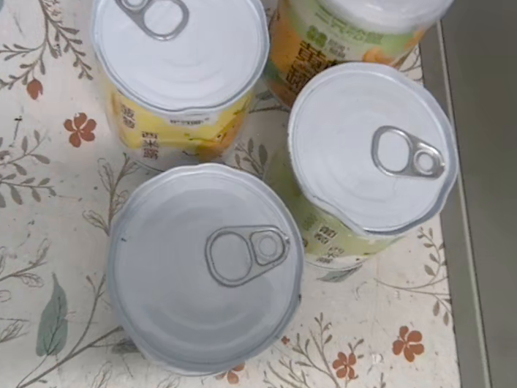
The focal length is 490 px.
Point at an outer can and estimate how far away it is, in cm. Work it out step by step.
Pixel: (365, 176)
Edges: (308, 85), (406, 232)
Size in pixels = sqrt((406 - 308)^2 + (232 - 85)^2) = 177 px
Physical size ≈ 7.2 cm
Depth = focal length * physical size / size in pixels = 490 * 7.2 / 177 = 19.9 cm
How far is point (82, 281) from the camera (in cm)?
23.5
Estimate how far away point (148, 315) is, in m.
0.177
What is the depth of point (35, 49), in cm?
26.1
